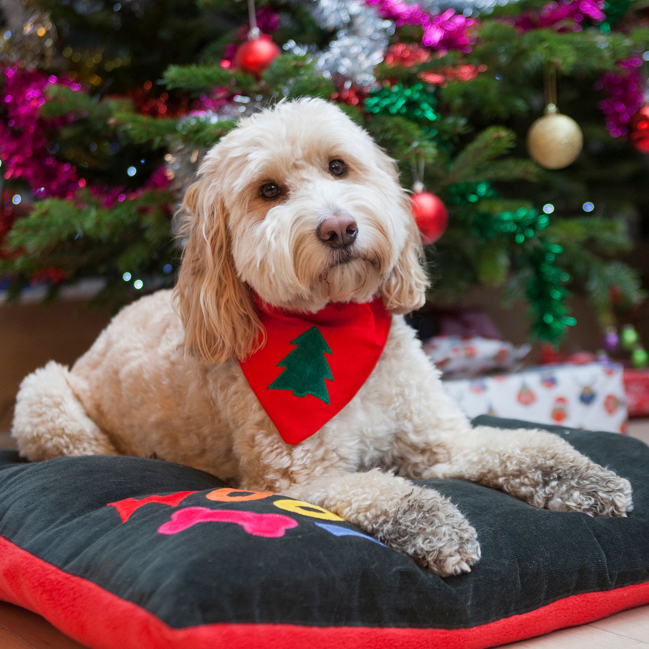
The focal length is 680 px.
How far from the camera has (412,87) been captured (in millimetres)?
2369

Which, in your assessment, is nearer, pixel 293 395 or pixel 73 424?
pixel 293 395

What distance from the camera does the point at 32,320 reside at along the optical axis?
360cm

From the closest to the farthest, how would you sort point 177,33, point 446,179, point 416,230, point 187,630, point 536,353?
point 187,630 → point 416,230 → point 446,179 → point 177,33 → point 536,353

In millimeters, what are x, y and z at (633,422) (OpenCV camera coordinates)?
(1516, 480, 3309)

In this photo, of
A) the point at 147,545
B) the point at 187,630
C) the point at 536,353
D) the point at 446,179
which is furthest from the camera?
the point at 536,353

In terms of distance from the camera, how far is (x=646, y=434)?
118 inches

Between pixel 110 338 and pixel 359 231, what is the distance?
41.4 inches

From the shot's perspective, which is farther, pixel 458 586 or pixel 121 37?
pixel 121 37

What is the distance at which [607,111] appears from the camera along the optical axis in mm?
3133

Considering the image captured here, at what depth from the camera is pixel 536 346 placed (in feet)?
14.4

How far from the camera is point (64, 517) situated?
4.73ft

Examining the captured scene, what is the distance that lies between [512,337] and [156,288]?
2.38 metres

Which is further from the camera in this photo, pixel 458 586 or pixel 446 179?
pixel 446 179

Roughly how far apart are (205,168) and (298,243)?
0.42 metres

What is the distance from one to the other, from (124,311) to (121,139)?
940mm

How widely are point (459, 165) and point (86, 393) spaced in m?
1.49

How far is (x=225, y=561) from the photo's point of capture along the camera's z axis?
1082mm

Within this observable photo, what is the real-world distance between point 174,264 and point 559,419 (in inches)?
66.9

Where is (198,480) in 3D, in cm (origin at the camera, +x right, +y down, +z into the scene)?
(-32, 40, 172)

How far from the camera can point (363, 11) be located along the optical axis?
2535mm

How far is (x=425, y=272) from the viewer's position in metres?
1.99

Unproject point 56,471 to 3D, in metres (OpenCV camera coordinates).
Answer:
(-0.64, 0.35, 1.62)
